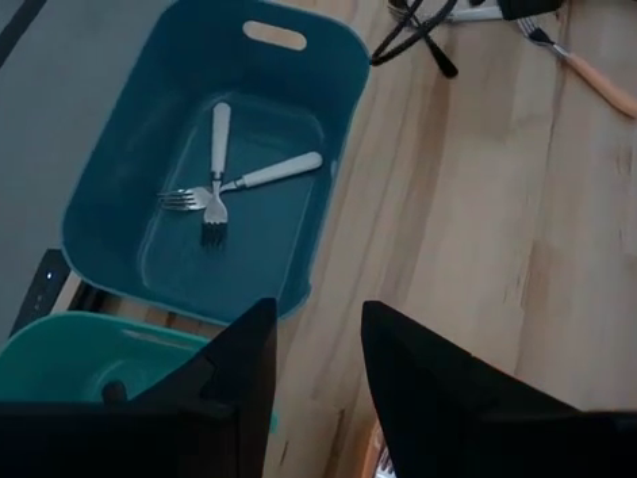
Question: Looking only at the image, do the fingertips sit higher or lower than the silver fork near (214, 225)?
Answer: In the image, the fingertips appear lower than the silver fork near (214, 225).

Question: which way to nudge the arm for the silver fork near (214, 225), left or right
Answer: Left.

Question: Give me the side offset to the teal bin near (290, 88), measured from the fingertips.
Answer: Close to 1.0 centimetres to the left.

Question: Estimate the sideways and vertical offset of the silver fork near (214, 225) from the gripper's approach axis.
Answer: Shift 8.4 centimetres to the left and 6.9 centimetres down.

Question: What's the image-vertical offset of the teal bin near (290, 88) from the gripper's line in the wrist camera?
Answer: Go 5.6 centimetres up.

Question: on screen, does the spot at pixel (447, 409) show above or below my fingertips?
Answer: The spot at pixel (447, 409) appears below the fingertips in the picture.

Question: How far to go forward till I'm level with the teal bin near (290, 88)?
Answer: 39.6 centimetres more.

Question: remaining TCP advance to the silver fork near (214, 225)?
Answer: 31.3 centimetres.

